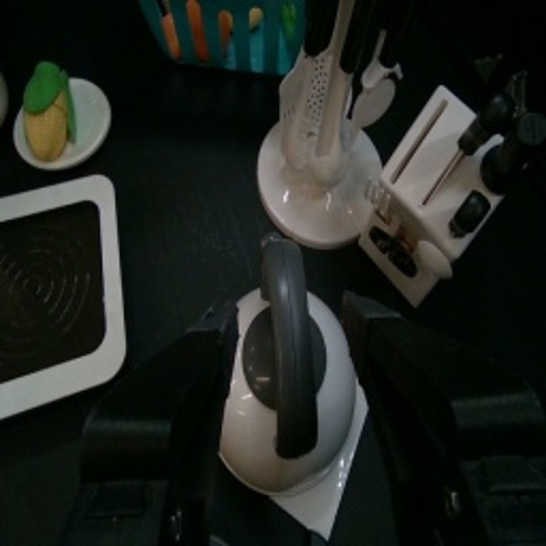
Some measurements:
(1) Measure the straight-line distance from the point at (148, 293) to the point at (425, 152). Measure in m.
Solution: Just about 0.252 metres.
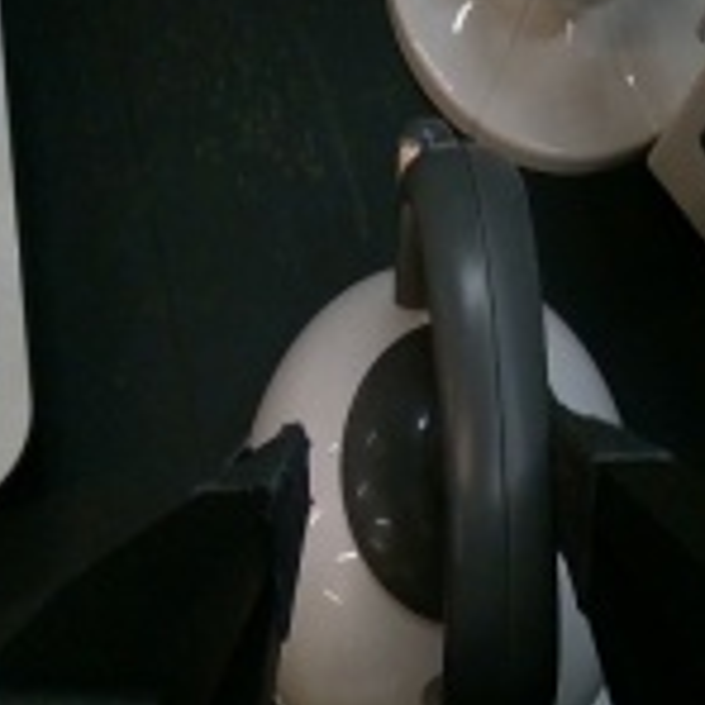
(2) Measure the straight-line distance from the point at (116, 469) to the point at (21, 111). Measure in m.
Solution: Just about 0.115 metres.
